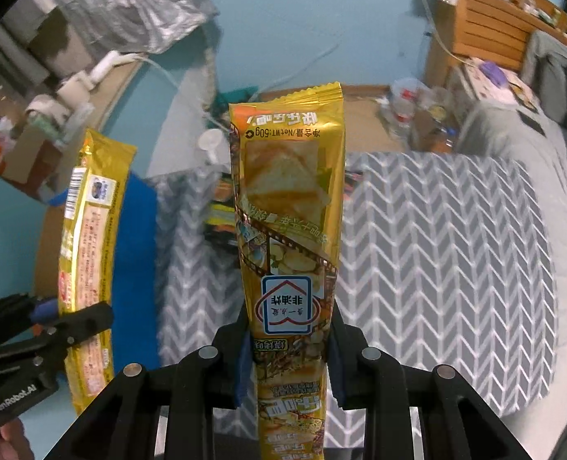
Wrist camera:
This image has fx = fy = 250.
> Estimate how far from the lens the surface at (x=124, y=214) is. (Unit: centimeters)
28.3
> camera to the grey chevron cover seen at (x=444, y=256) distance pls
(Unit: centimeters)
26.0
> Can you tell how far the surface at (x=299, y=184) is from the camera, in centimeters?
8.0
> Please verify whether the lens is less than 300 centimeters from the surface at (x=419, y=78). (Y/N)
Y
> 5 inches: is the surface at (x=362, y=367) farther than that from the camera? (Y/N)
N
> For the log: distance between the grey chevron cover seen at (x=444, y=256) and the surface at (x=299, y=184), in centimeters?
26.5
